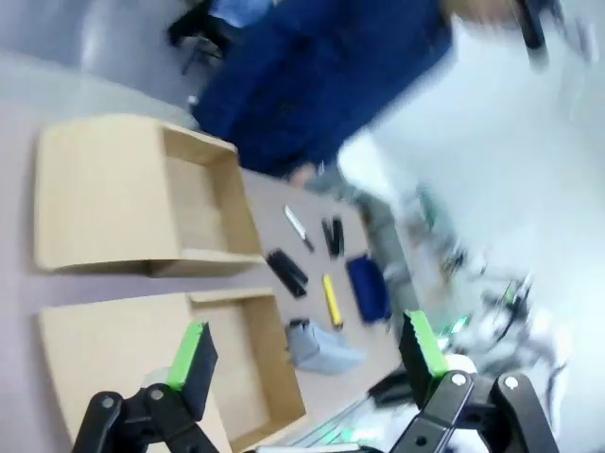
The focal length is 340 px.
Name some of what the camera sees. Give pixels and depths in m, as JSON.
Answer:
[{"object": "boxes", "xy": [248, 363], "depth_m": 0.582}]

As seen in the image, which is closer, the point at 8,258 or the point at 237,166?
the point at 8,258

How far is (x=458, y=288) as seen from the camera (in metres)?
3.159

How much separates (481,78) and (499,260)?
1868mm

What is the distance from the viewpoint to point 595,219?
2.549 meters

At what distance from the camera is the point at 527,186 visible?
311.9 cm

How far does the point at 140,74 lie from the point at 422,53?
5.707 feet

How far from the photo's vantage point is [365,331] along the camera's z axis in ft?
3.231

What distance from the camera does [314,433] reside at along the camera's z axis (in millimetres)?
833

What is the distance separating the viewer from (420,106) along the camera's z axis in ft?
10.555

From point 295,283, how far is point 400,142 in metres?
3.344

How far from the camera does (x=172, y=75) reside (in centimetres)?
196.7

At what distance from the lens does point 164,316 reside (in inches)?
15.82

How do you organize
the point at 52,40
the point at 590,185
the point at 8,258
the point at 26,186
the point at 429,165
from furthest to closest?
the point at 429,165 > the point at 590,185 > the point at 52,40 > the point at 26,186 > the point at 8,258

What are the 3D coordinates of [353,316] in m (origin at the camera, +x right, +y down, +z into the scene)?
(0.145, 0.243, 0.950)

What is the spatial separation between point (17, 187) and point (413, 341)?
496 millimetres

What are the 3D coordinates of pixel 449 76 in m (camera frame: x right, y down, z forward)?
(1.417, -1.493, 2.859)

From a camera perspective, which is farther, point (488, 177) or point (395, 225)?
point (488, 177)
